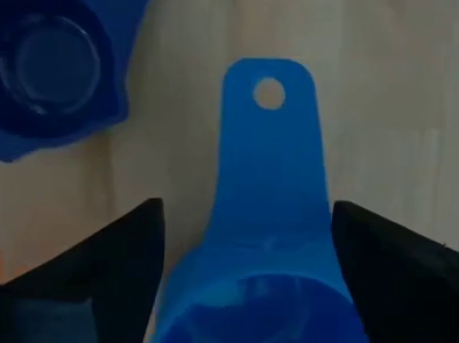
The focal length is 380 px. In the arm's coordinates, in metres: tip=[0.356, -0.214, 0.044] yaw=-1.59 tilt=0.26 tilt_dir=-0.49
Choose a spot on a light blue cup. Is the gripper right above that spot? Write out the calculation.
Light blue cup: at (258, 307)
Going straight down, the gripper lands at: (234, 188)
Gap right in the image ≈ 0.010 m
Gap up in the image ≈ -0.054 m
Image right, in the arm's axes = (cos(yaw), sin(yaw)) = (cos(-1.59), sin(-1.59)) = (-0.019, -1.000)
Image up, in the arm's axes = (-sin(yaw), cos(yaw)) = (1.000, -0.019)
Move = gap right × image right + gap up × image up = 0.010 × (-0.019, -1.000) + (-0.054) × (1.000, -0.019) = (-0.054, -0.009) m
New position = tip + move = (0.356, -0.214) + (-0.054, -0.009) = (0.302, -0.223) m
Length of the move = √((-0.054)² + (-0.009)²) = 0.055 m
Lined up (within 0.02 m)? 0.055 ≥ 0.02, so no
